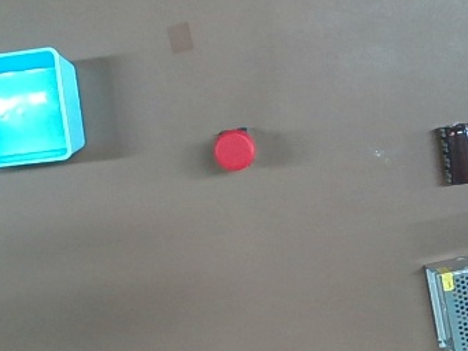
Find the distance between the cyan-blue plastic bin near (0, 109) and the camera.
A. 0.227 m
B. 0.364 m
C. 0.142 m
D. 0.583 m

D. 0.583 m

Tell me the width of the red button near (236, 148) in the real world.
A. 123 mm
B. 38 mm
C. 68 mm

B. 38 mm

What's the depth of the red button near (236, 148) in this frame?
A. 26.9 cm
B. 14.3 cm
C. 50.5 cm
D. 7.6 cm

C. 50.5 cm

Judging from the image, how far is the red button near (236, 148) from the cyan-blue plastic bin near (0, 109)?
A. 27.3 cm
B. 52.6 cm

A. 27.3 cm

